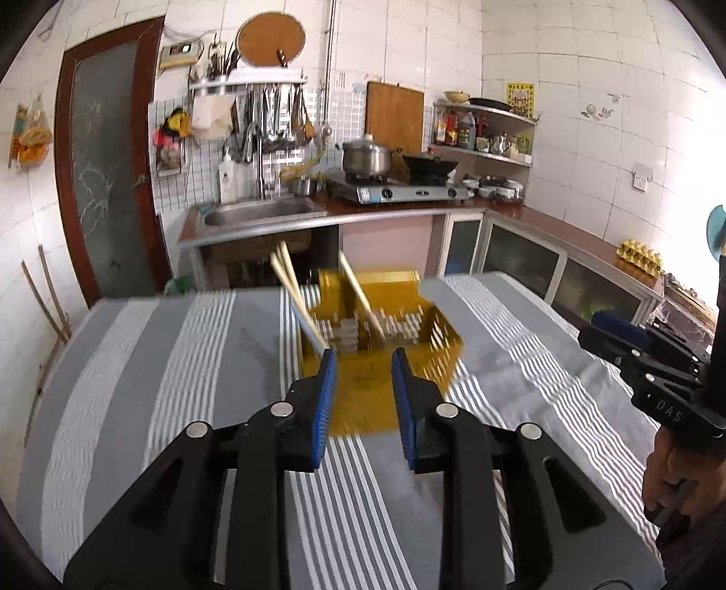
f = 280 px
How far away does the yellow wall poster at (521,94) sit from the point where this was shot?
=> Around 1.428 m
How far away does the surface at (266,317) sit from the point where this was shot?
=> Around 0.461 m
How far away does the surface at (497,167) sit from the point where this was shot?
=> Around 1.839 m
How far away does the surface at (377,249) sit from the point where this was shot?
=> Around 1.268 m
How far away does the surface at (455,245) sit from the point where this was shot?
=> Around 1.460 m
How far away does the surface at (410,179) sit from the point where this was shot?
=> Around 1.452 m
